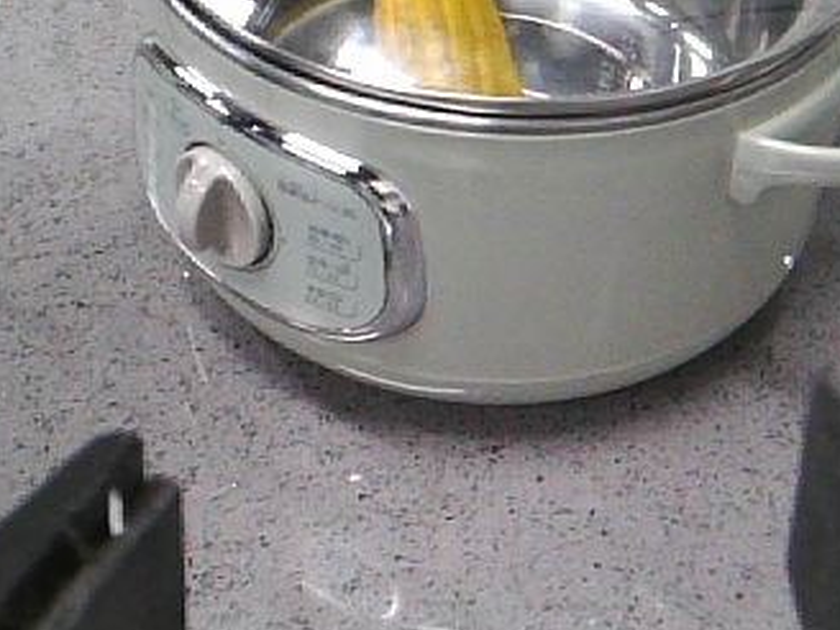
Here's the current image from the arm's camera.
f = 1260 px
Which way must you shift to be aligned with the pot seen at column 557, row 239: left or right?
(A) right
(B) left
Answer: A
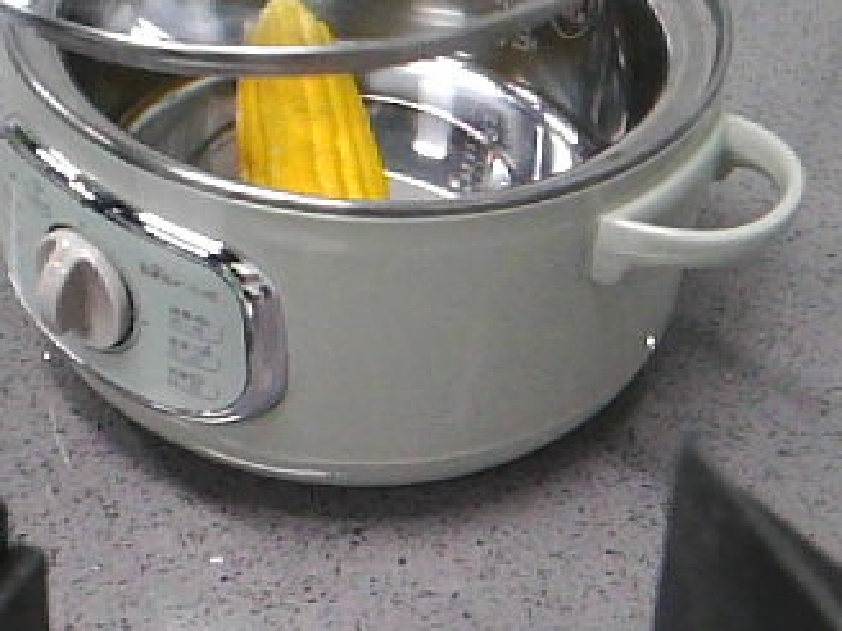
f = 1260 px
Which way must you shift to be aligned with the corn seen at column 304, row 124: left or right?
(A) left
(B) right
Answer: A
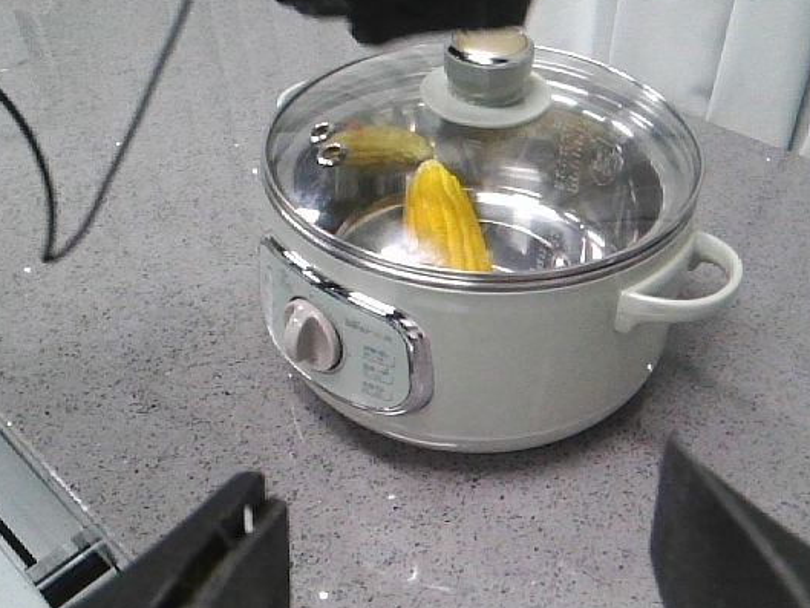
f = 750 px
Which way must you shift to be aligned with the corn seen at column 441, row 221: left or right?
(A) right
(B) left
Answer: B
